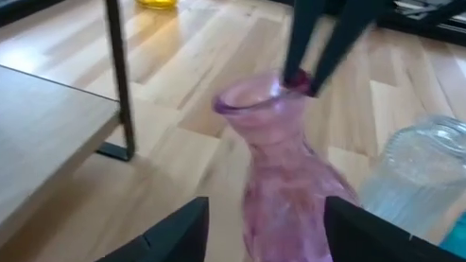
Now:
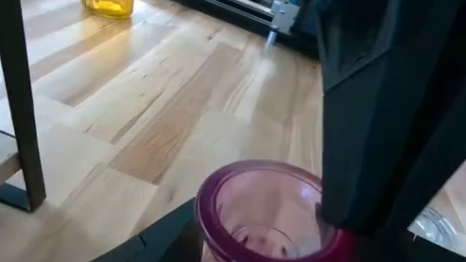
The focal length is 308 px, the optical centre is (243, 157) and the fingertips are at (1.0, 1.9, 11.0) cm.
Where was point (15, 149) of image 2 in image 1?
[118, 109]
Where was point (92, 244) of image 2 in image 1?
[175, 183]
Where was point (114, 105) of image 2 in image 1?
[174, 81]
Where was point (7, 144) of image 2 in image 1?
[111, 105]
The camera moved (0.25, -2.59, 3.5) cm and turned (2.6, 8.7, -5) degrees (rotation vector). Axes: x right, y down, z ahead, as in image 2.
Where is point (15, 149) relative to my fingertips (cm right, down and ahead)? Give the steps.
Match in image 1: (118, 109)
Lens distortion: small
With the camera's turn undone = (118, 109) rotated by (-2.6, -8.7, 5) degrees = (65, 107)
Parallax in x = 65 - 15 = 50 px
Pixels from centre = 65 - 243 = -178 px
Depth = (focal length × move right - pixels from centre × move ahead) / parallax = (308 × 0.25 - (-178) × 3.5) / 50 = (77 - (-623)) / 50 = 700 / 50 = 14.0 cm
Right of the camera = (x - centre x) × depth / focal length = (15 - 243) × 14.0 / 308 = -10.4 cm
Down from the camera = (y - centre y) × depth / focal length = (149 - 157) × 14.0 / 308 = -0.4 cm
From the fingertips = (right, down, depth) - fingertips = (-10.4, -0.4, 14.0) - (1.0, 1.9, 11.0) = (-11.4, -2.3, 3.0) cm
If I closed now, would that point be between the fingertips? no
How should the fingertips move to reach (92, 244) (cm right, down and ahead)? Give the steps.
Match in image 1: (175, 183)
Lens distortion: small
With the camera's turn undone = (175, 183) rotated by (-2.6, -8.7, 5) degrees = (121, 190)
Parallax in y = 190 - 244 = -54 px
Pixels from centre = 190 - 157 = 33 px
Depth = (focal length × move down - pixels from centre × move ahead) / parallax = (308 × (-2.59) - 33 × 3.5) / (-54) = (-797.72 - 115.5) / (-54) = -913.22 / (-54) = 16.9 cm
Right of the camera = (x - centre x) × depth / focal length = (92 - 243) × 16.9 / 308 = -8.3 cm
Down from the camera = (y - centre y) × depth / focal length = (244 - 157) × 16.9 / 308 = 4.8 cm
From the fingertips = (right, down, depth) - fingertips = (-8.3, 4.8, 16.9) - (1.0, 1.9, 11.0) = (-9.3, 2.9, 5.9) cm
If I closed now, would that point be between the fingertips? no
